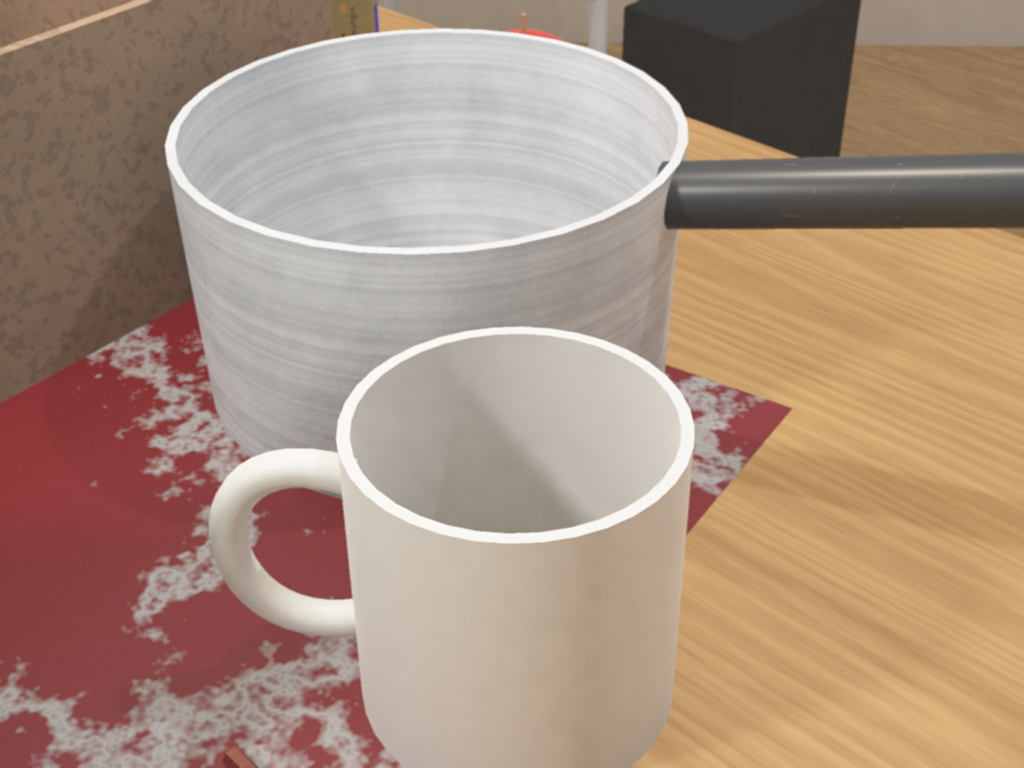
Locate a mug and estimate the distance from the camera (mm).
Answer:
(487, 604), 315 mm

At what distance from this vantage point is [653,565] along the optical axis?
32.6cm

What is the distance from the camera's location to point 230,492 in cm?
35.0

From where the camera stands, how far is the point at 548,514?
0.406 m

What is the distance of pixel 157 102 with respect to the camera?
1.655 feet

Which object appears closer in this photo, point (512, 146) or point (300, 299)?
point (300, 299)

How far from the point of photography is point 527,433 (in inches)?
15.35

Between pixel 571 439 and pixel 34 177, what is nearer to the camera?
pixel 571 439

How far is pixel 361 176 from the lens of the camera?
0.553m

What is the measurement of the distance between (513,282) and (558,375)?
3.9 centimetres

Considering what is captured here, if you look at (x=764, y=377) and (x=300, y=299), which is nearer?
(x=300, y=299)

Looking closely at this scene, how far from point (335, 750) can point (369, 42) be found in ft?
0.899

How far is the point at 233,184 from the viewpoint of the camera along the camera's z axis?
50.9 centimetres

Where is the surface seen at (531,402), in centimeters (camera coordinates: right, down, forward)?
(0.5, 0.5, 38.4)

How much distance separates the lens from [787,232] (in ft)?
1.948

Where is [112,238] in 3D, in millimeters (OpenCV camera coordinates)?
(-146, -53, 511)

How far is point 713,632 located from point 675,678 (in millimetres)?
22

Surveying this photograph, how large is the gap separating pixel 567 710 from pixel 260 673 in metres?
0.100
